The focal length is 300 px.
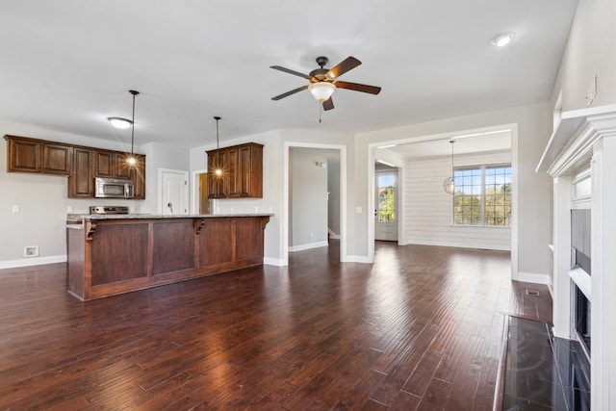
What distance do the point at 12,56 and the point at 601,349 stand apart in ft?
16.3

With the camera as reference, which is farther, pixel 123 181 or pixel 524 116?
pixel 123 181

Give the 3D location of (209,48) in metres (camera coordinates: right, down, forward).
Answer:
(-0.97, -1.54, 2.91)

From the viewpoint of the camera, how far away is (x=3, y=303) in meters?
3.33

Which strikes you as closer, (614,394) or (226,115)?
(614,394)

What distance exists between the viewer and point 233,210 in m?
6.67

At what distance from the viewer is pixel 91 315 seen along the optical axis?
2.99 meters

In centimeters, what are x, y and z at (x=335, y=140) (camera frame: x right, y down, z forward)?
(56, -134, 607)

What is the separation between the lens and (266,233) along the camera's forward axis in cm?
588

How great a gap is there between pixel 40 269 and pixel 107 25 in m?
4.84

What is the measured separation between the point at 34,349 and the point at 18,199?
4743 mm

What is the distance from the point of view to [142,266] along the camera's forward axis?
403 centimetres

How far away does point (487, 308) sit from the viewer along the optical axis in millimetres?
3223

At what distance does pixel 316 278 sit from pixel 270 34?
331 centimetres

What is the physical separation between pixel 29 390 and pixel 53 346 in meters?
0.66

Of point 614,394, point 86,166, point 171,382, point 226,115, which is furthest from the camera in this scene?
point 86,166

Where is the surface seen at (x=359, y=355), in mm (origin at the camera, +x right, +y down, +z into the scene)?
(378, 1101, 2180)

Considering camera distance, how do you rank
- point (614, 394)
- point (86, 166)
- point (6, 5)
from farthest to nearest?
point (86, 166) > point (6, 5) > point (614, 394)

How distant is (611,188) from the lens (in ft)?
3.59

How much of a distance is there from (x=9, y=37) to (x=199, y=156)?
483cm

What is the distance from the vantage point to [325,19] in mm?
2455

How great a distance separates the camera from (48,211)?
19.2ft

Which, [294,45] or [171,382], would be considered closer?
[171,382]
